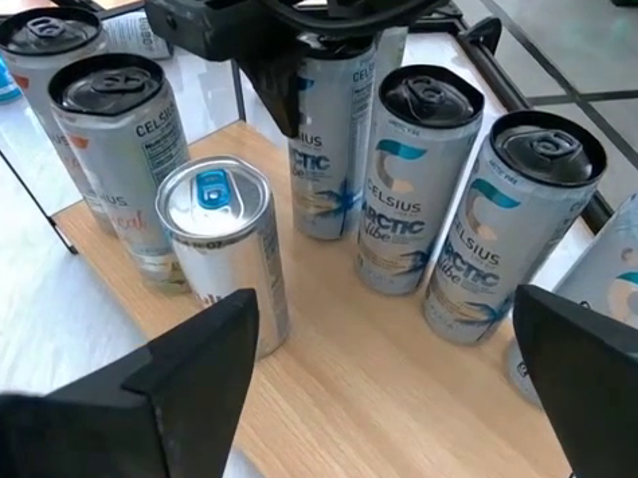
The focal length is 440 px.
To blur out the black-topped can near (x=109, y=89) for privacy, which half of the image can stay sharp, right or left?
Right.

If you number the objects in this photo along a horizontal line so that the blue-and-silver can near (x=539, y=168) gets a larger number than the black-topped can near (x=109, y=89), do you start counting from the left or right?
Left.

